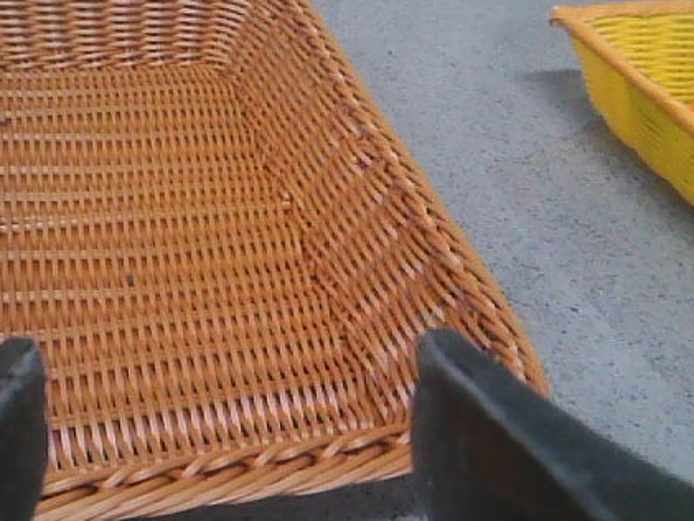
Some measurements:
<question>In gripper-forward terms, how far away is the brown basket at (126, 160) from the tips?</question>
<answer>298 millimeters</answer>
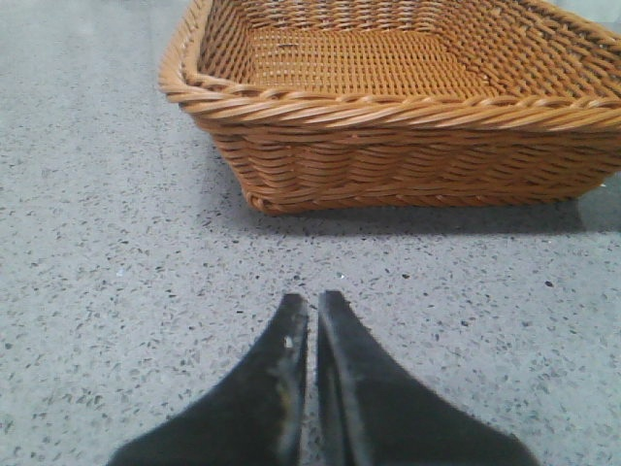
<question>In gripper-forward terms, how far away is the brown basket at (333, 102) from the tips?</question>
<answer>75 millimeters</answer>
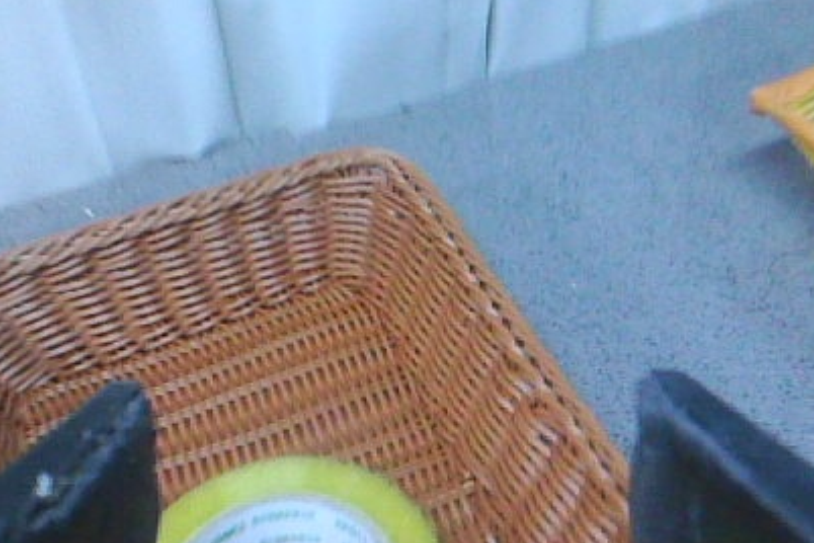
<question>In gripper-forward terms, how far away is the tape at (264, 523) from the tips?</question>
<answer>191 millimeters</answer>
